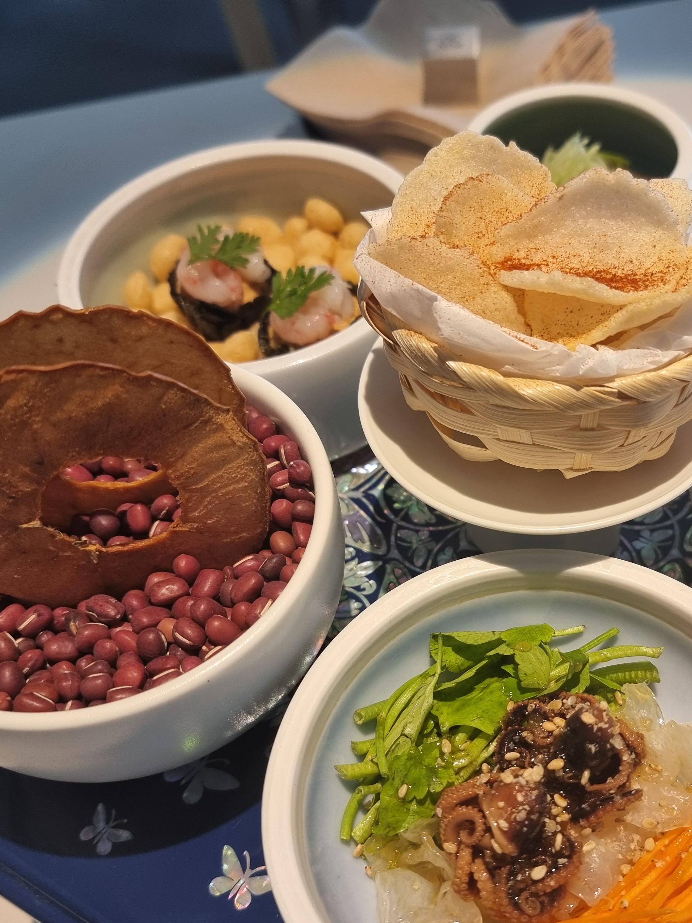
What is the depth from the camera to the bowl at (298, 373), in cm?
28.9
